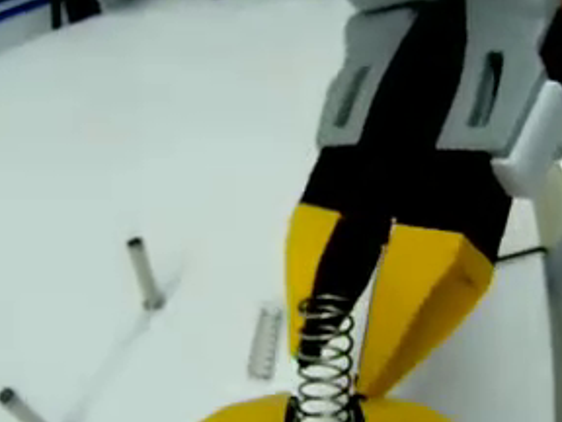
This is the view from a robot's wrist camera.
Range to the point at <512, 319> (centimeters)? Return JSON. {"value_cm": 25.8}
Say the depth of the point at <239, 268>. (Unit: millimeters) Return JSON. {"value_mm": 304}
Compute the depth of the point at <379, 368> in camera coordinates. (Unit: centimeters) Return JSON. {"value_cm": 9.5}
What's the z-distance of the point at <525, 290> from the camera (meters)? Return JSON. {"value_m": 0.279}
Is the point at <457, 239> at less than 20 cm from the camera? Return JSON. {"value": true}
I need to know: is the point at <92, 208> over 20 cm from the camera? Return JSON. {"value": true}
